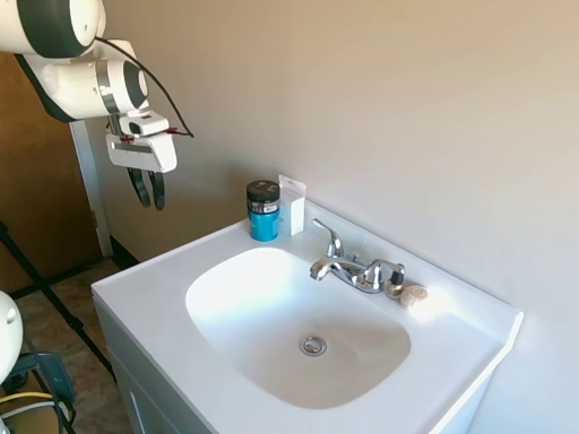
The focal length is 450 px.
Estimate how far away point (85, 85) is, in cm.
77.3
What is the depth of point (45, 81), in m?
0.709
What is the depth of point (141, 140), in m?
0.894
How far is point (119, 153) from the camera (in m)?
0.983
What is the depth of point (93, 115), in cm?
81.5
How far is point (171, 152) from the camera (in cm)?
91.2
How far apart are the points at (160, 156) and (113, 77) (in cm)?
16.9
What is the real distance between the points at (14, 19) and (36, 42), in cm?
2.4
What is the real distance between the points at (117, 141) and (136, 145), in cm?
7.1
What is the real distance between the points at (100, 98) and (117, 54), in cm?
9.5
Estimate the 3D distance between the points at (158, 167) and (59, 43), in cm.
49.1
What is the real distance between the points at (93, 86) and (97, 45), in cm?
11.5
